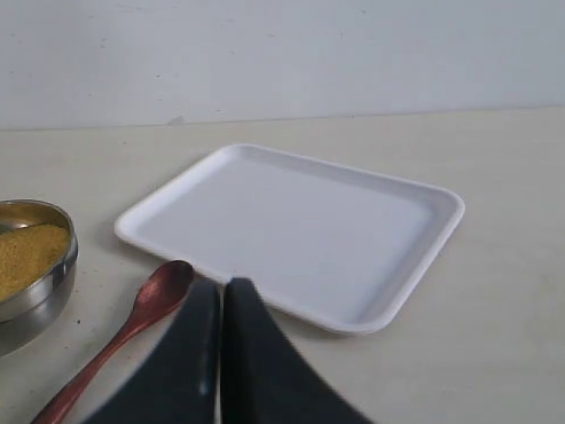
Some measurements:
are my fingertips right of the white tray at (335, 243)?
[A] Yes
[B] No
B
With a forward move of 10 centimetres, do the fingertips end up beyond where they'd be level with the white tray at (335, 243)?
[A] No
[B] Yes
A
